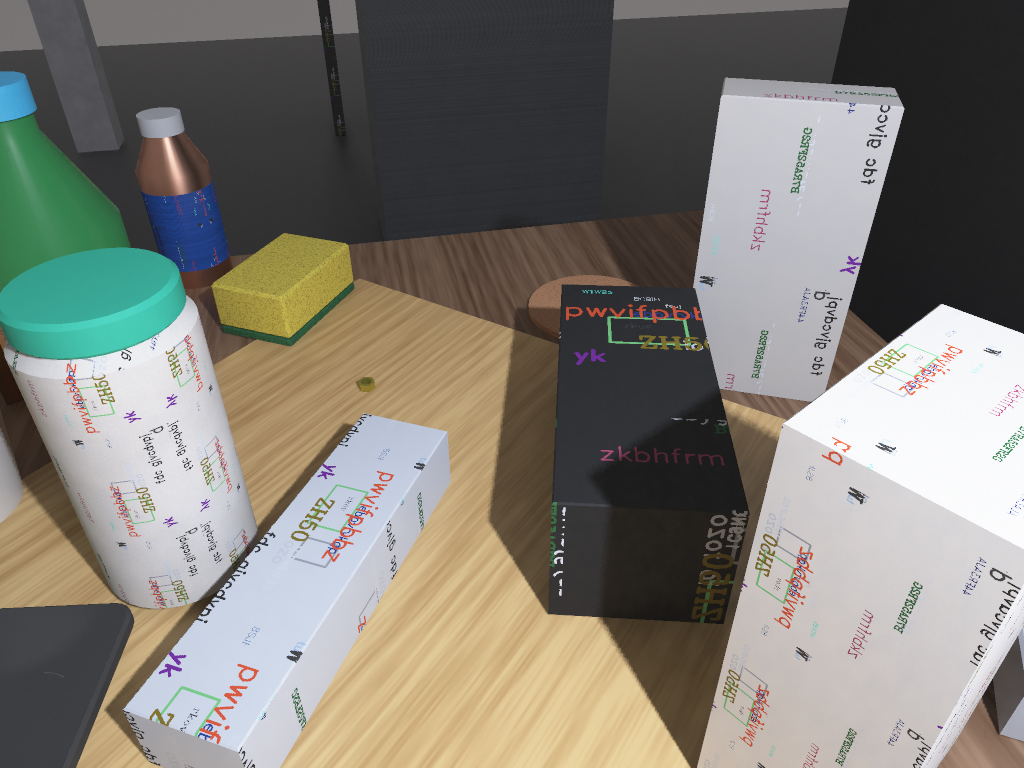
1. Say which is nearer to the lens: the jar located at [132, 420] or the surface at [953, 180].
the jar located at [132, 420]
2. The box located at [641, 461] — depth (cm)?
33.8 cm
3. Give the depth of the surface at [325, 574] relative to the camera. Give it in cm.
33.2 cm
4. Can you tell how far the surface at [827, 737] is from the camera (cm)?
23.4 cm
